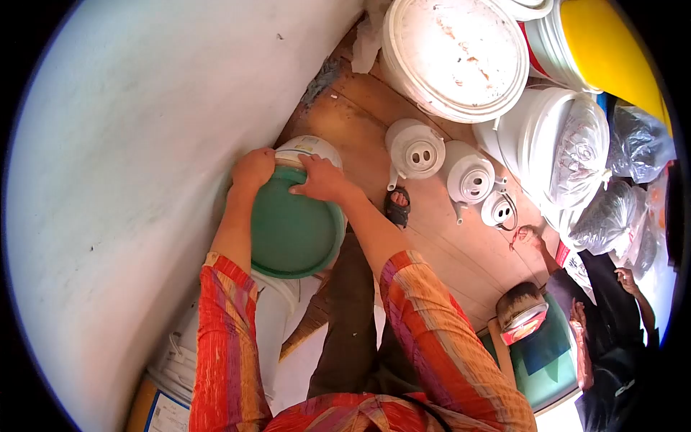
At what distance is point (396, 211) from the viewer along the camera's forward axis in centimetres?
83.6

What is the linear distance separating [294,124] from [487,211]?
74.8cm

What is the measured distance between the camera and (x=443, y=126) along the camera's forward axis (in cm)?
68.4

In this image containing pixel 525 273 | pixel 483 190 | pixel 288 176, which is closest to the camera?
pixel 288 176

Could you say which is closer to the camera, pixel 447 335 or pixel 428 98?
pixel 447 335

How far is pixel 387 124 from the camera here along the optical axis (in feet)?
2.343

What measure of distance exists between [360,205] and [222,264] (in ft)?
0.755

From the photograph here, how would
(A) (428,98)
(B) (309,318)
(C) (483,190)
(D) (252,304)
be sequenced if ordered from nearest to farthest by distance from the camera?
(D) (252,304), (A) (428,98), (C) (483,190), (B) (309,318)

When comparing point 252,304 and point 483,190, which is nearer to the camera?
point 252,304

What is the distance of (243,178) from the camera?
14.17 inches

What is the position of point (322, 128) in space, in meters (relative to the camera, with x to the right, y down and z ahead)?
(-0.077, -0.306, 0.720)

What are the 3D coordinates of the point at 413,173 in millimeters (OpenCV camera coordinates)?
(198, -127, 615)

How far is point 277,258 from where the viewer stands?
0.527 metres

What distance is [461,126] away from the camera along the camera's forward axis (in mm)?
690

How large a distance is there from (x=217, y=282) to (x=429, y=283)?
0.920 feet

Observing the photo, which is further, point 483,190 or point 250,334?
point 483,190

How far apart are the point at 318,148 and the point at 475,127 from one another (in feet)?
1.832

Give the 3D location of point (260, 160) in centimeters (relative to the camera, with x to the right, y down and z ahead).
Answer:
(-16.3, -10.9, 39.6)

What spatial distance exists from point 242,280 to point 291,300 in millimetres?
390

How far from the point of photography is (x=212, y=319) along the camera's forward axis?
0.222 metres

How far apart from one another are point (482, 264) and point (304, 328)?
981 millimetres

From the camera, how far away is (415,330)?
21.9 cm

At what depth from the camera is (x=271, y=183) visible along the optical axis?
43.6cm
